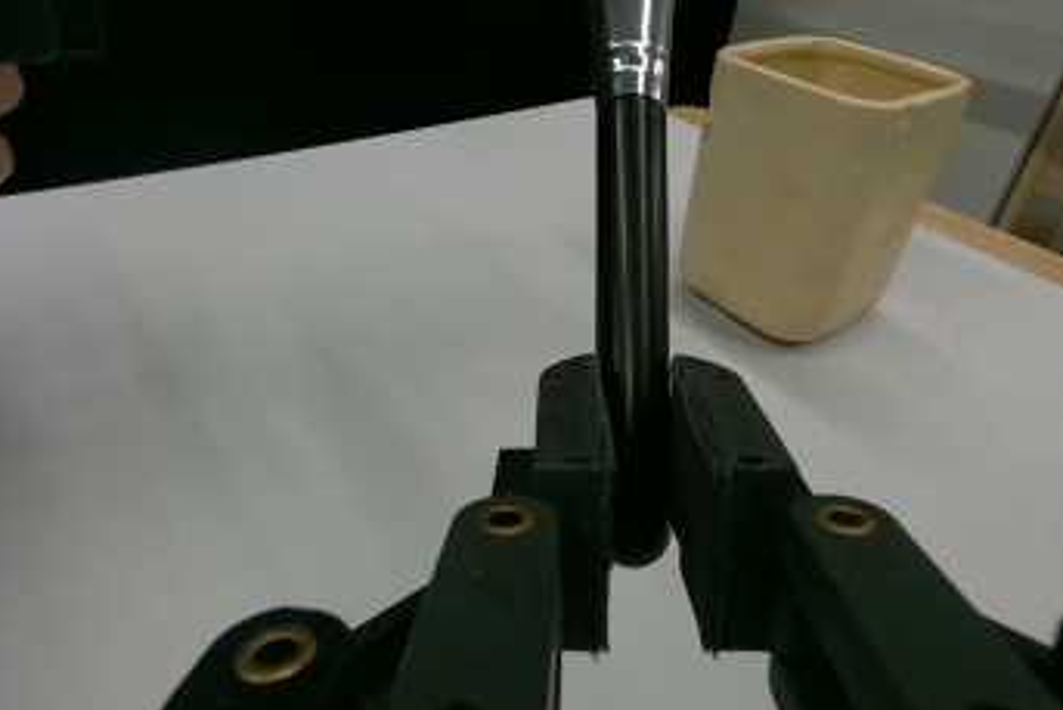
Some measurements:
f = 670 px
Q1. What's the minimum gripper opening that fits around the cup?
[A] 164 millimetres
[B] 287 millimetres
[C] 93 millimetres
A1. C

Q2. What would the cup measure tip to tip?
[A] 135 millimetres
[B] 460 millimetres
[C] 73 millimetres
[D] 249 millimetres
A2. A

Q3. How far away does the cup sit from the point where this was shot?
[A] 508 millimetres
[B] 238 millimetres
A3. B

